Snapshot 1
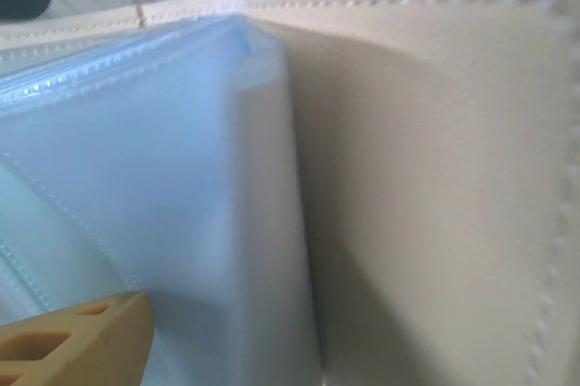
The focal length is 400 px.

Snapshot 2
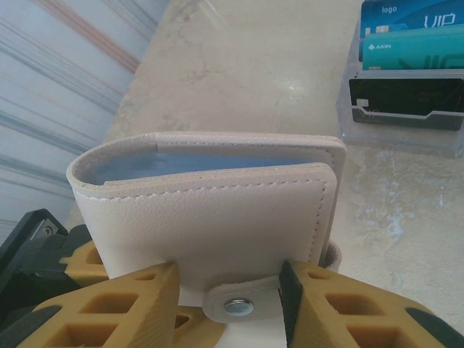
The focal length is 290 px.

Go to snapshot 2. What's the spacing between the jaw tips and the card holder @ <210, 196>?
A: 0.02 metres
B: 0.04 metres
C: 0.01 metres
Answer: B
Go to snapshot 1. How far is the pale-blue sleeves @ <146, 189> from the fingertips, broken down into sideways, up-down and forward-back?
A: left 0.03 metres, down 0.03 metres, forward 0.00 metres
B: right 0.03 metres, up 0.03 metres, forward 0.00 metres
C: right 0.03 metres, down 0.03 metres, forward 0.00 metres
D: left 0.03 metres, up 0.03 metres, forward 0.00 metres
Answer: D
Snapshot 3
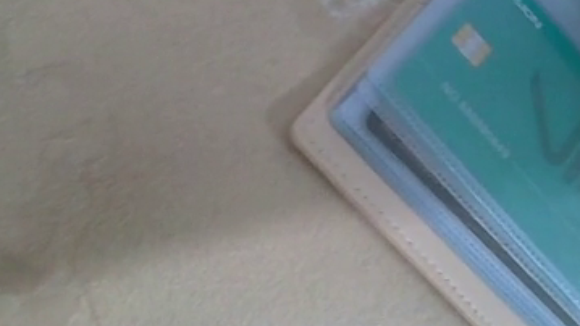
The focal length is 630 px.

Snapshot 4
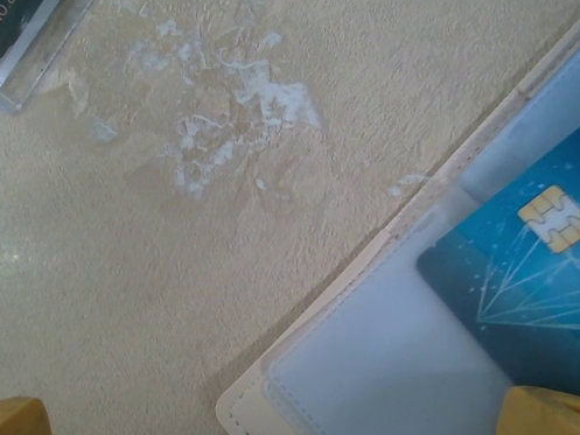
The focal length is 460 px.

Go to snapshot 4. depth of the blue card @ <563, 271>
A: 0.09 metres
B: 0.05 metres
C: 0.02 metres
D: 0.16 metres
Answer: A
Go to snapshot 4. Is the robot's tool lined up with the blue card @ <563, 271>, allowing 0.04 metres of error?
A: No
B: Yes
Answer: A
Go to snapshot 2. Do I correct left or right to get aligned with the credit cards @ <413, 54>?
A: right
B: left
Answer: A
